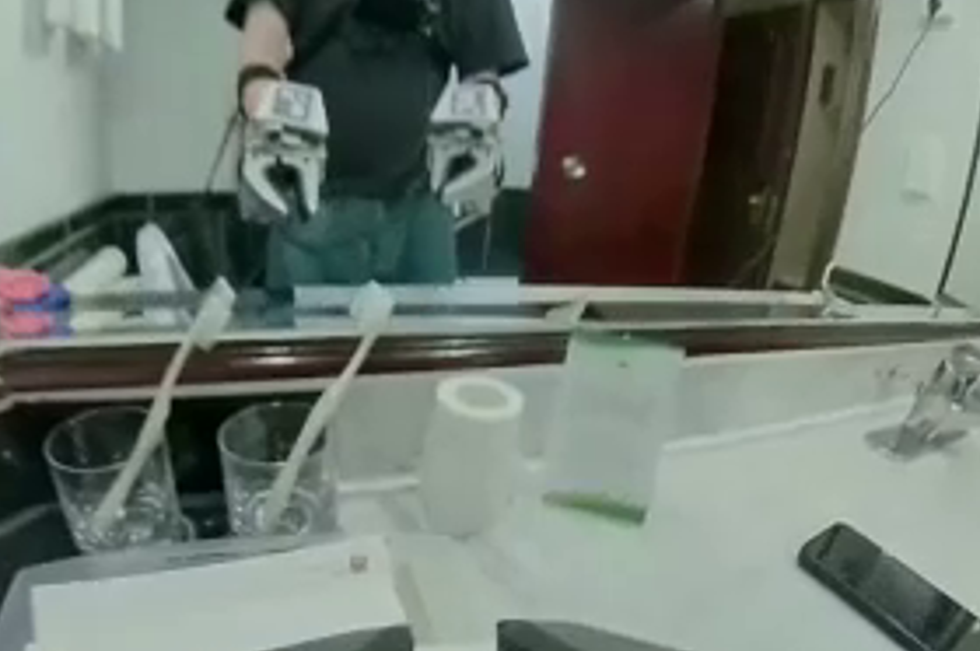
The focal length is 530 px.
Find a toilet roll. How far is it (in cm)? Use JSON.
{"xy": [470, 453], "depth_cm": 36.7}
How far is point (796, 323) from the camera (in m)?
0.534
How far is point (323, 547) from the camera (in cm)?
27.8
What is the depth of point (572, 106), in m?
1.730
